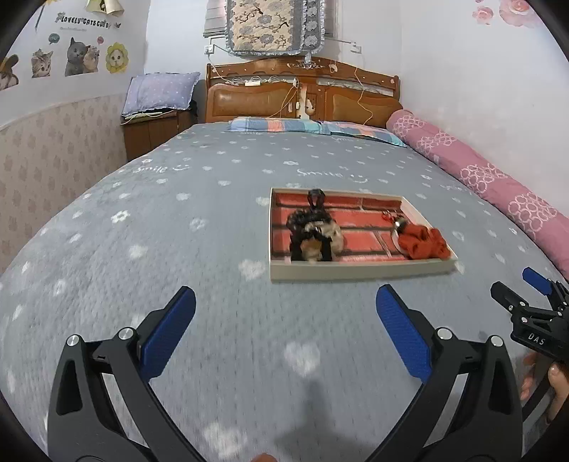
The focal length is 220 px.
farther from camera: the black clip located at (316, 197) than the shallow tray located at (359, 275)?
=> yep
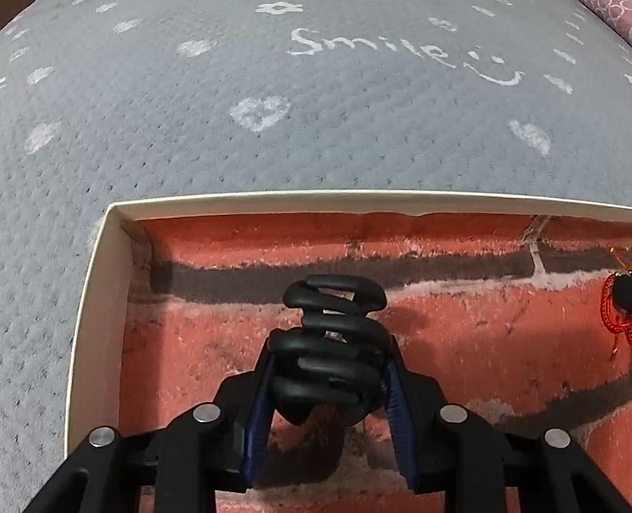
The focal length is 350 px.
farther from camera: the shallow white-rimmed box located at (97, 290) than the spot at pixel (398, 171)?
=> nope
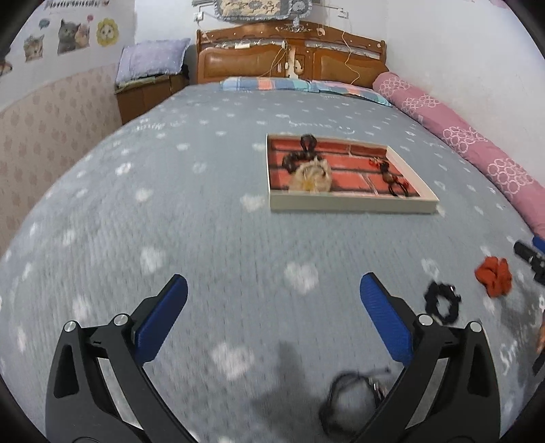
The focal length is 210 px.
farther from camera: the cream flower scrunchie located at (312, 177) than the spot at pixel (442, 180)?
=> nope
